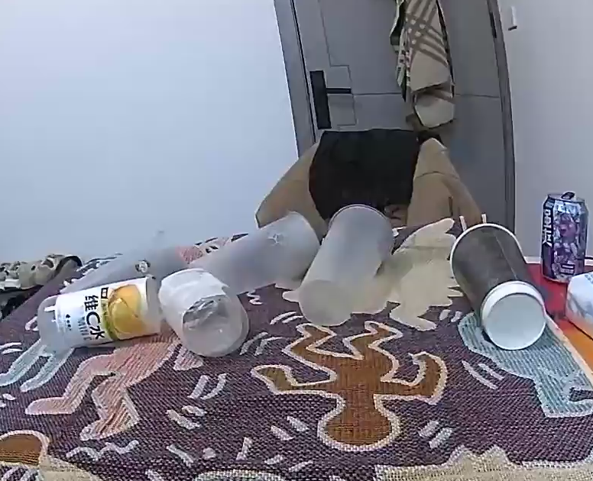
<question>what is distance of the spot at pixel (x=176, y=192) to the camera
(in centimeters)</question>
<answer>Its depth is about 191.5 centimeters.</answer>
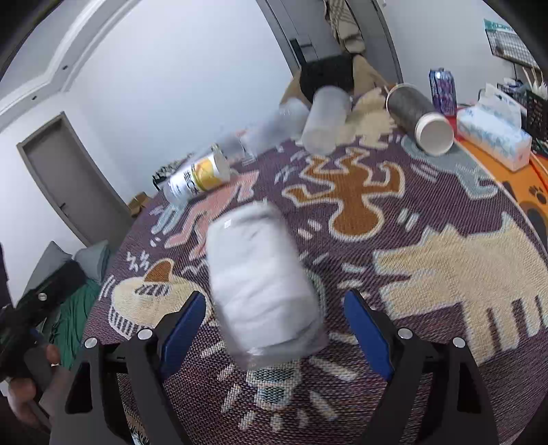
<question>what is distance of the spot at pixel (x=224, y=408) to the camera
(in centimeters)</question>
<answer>Its depth is about 11.8 centimeters.</answer>
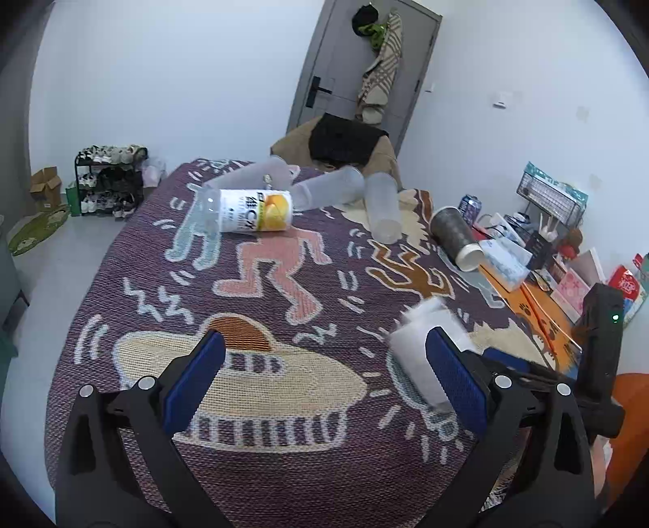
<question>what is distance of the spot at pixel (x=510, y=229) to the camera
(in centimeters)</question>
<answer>Its depth is about 69.9 centimeters.</answer>
